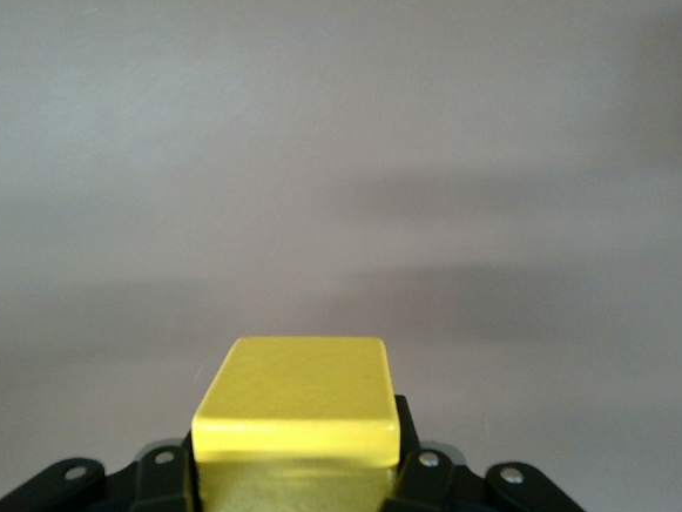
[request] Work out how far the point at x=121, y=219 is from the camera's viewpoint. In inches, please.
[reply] 12.3 inches or so.
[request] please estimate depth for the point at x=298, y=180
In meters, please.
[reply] Roughly 0.305 meters from the viewpoint.
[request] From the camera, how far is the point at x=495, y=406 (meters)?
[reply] Depth: 0.345 meters.
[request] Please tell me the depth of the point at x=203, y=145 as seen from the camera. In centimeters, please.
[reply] Looks like 30.0 centimeters.
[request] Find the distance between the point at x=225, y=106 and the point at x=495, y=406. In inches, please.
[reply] Straight line: 11.5 inches.
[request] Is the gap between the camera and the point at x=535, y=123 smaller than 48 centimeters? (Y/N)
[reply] Y
